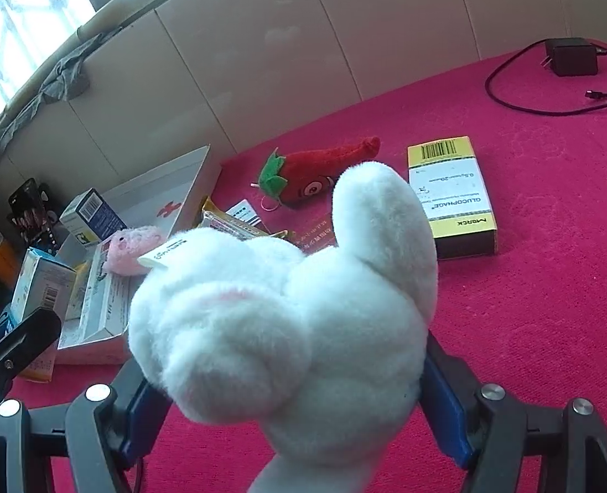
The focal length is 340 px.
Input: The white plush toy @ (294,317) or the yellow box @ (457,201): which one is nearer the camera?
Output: white plush toy
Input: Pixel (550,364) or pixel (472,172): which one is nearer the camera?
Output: pixel (550,364)
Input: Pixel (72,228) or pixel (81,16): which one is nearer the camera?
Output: pixel (72,228)
